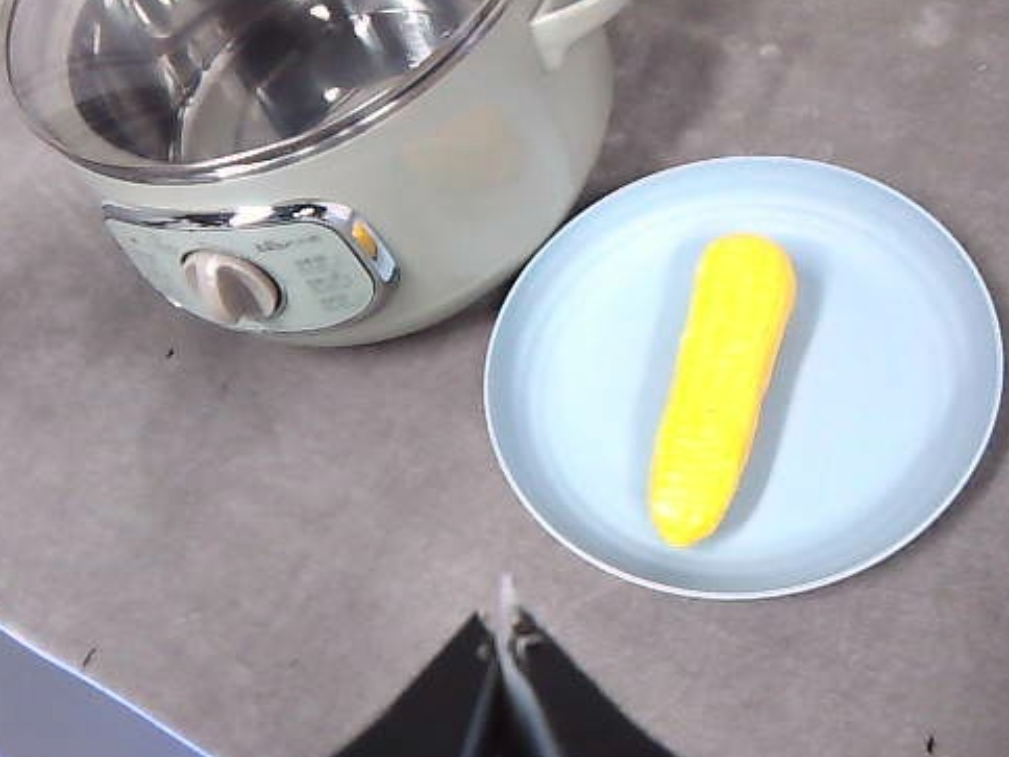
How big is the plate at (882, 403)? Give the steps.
Actual span ≈ 19.9 cm
Opposite edges: (486, 377), (1001, 377)
Span in pixels = 1001 − 486 = 515 px
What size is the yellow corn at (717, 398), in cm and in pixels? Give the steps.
Actual span ≈ 12.7 cm
Opposite edges: (683, 545), (756, 237)
Span in pixels = √((756 − 683)² + (545 − 237)²) = 317 px
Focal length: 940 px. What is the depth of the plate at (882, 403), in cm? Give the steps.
Depth = focal length × actual span / span in pixels = 940 × 19.9 / 515 = 36.3 cm
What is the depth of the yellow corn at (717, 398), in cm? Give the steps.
Depth = focal length × actual span / span in pixels = 940 × 12.7 / 317 = 37.7 cm
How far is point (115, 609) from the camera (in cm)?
43.1
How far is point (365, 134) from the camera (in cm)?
33.2
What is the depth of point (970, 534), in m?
0.346
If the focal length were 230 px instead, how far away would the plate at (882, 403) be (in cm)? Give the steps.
Depth = focal length × actual span / span in pixels = 230 × 19.9 / 515 = 8.9 cm
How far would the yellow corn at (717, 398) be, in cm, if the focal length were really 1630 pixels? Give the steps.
Depth = focal length × actual span / span in pixels = 1630 × 12.7 / 317 = 65.3 cm
